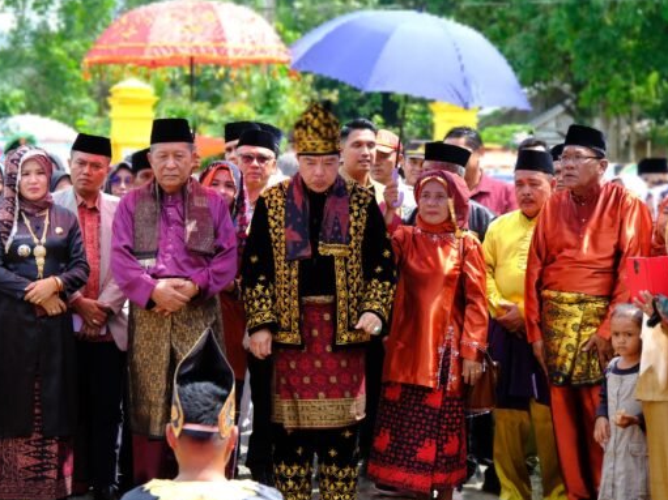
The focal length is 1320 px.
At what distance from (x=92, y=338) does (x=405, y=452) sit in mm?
1858

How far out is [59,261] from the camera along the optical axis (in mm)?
7133

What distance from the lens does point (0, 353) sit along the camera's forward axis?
7.02 m

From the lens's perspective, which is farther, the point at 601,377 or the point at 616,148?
the point at 616,148

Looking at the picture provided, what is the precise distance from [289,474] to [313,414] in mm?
363

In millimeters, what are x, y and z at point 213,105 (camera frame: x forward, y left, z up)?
(29493, 2696, 3253)

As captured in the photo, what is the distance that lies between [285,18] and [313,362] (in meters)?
33.2

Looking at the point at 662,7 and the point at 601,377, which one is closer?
the point at 601,377

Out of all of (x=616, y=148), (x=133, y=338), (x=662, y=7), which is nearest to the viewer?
(x=133, y=338)

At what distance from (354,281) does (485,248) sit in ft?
4.01

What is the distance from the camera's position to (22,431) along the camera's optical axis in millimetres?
7038

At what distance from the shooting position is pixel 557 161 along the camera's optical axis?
8257 millimetres

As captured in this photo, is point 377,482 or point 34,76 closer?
point 377,482

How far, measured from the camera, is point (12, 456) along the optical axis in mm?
7070

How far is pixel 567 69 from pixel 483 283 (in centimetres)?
2427

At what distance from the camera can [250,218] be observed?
7.91 meters

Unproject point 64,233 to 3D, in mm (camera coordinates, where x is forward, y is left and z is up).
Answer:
(7138, 1464, 92)

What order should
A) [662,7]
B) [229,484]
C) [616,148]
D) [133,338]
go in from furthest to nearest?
[616,148] → [662,7] → [133,338] → [229,484]

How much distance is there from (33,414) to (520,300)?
2.88 m

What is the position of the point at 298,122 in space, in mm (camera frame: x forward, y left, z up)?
(7039, 188, 684)

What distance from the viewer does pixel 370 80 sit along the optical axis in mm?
9085

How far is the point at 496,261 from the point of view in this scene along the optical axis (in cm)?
796

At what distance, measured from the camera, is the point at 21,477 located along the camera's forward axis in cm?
707
